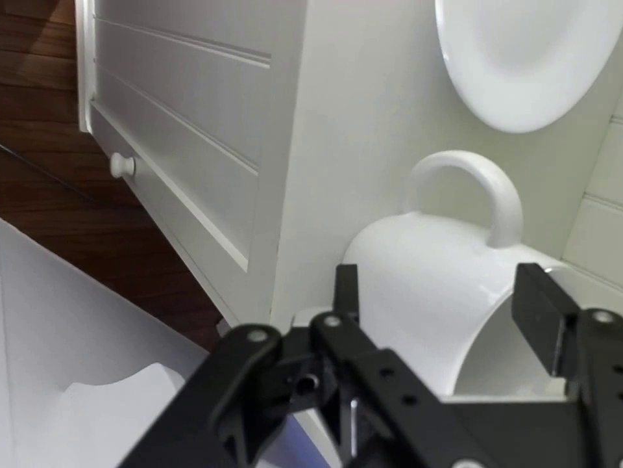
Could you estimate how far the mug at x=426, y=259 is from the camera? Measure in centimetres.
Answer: about 23.7 centimetres
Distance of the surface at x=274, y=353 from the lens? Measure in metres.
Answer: about 0.114 metres
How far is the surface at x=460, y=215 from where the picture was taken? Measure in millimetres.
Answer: about 327 millimetres
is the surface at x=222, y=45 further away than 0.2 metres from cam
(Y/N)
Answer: Y
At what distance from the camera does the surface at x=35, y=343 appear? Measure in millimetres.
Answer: about 404 millimetres
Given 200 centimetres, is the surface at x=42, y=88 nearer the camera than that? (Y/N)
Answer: Y
